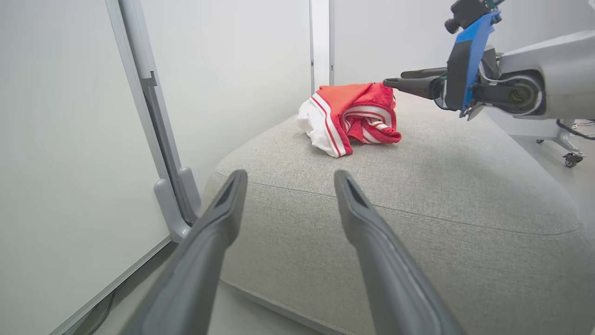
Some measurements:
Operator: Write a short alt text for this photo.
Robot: Robot arm beside a crumpled red and white cloth
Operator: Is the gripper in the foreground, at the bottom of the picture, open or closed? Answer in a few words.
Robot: It is open
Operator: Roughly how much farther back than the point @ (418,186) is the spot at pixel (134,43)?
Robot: around 21.6 centimetres
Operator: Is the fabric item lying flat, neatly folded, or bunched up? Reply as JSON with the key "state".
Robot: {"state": "bunched up"}
